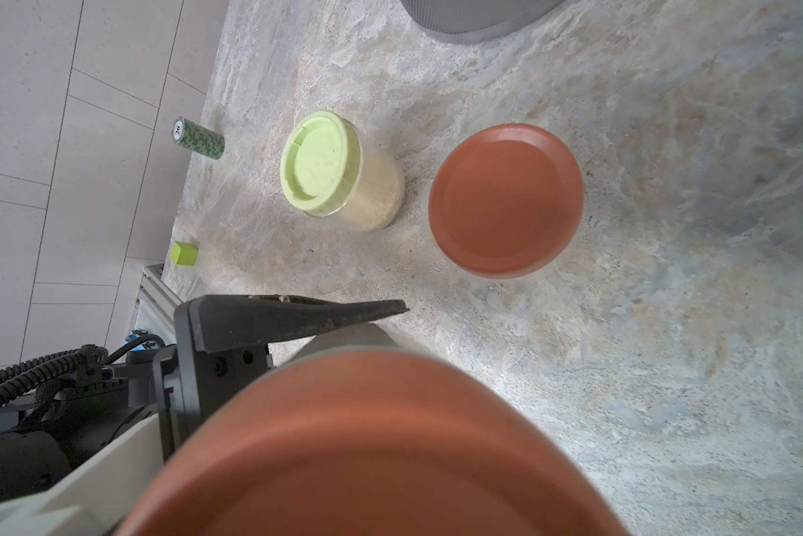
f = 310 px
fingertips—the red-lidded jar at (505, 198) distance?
149 mm

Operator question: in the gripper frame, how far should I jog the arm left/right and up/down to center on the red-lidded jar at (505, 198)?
right by 82 mm; up by 43 mm

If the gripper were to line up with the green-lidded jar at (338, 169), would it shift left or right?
left

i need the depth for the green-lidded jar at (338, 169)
252 mm

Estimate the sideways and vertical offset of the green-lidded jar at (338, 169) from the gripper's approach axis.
left by 20 mm; up by 44 mm

